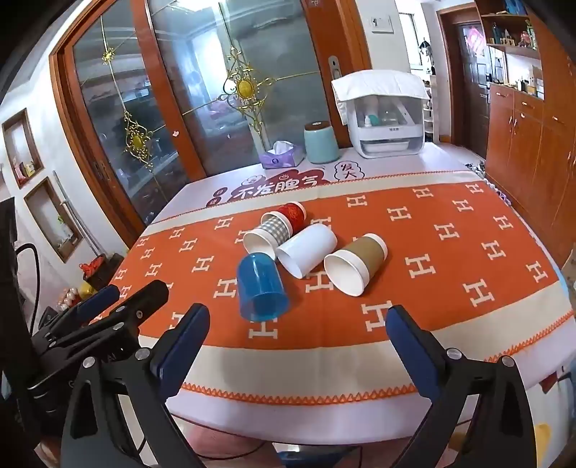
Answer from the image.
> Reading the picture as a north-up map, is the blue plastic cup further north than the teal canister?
No.
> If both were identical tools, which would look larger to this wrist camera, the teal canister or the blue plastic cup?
The blue plastic cup.
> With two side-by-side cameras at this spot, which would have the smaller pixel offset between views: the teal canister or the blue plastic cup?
The teal canister.
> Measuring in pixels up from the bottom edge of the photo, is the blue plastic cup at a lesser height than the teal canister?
Yes.
